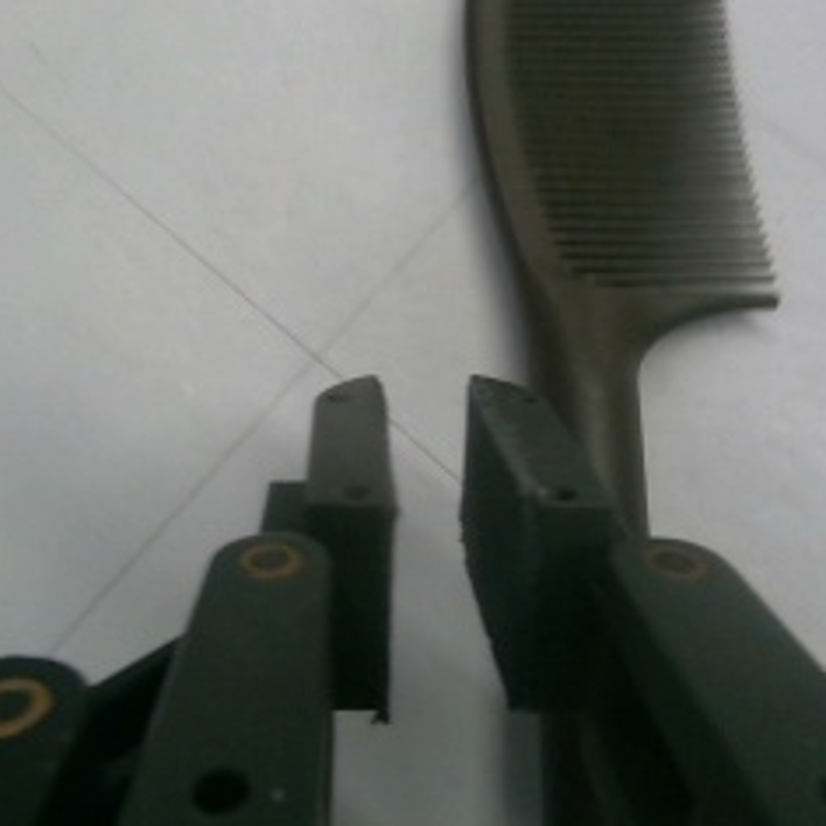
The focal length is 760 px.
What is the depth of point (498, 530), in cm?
8.9
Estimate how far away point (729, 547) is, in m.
0.134
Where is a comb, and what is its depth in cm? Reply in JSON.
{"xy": [600, 75], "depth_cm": 14.8}
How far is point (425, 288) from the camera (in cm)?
14.8
